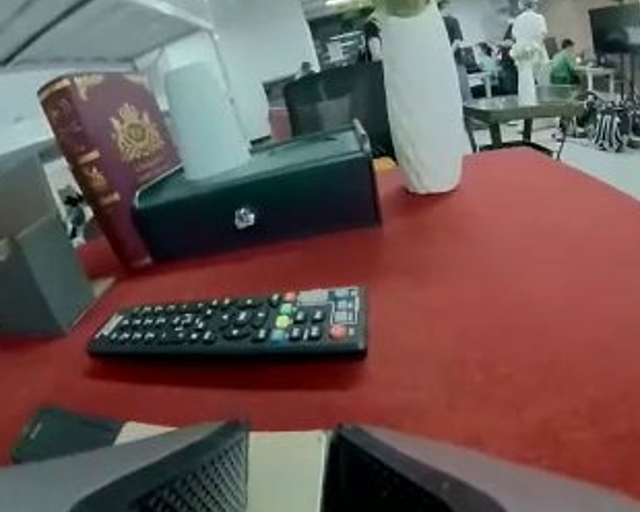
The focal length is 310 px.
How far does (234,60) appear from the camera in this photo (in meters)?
4.485

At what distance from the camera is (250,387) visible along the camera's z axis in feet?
0.511

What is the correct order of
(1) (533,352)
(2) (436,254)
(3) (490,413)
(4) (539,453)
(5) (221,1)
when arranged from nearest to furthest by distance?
(4) (539,453) < (3) (490,413) < (1) (533,352) < (2) (436,254) < (5) (221,1)

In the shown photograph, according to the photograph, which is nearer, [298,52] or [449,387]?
[449,387]

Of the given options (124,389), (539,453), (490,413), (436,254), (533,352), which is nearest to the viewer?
(539,453)

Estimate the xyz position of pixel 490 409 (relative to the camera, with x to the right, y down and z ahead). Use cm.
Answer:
(7.4, 6.5, 11.8)

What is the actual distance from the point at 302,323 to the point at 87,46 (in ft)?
5.588

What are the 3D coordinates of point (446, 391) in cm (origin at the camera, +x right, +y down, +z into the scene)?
(5.9, 6.1, 13.1)

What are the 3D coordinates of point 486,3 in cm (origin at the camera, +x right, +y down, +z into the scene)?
(269.8, -402.9, 396.2)

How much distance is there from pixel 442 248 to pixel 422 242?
2.0cm

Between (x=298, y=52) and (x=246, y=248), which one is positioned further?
(x=298, y=52)

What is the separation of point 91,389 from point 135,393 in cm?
4.3

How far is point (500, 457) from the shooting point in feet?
0.324

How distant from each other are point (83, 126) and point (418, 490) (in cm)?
36.6

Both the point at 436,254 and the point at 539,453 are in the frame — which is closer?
the point at 539,453

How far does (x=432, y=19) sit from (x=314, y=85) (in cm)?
120.5

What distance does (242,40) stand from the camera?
4.360 m

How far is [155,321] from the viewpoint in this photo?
189 millimetres

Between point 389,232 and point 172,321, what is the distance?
192mm

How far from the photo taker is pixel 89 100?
256 millimetres

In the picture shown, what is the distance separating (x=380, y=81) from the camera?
1288 mm

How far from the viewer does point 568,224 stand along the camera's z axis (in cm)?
22.9

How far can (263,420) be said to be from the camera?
0.137 m
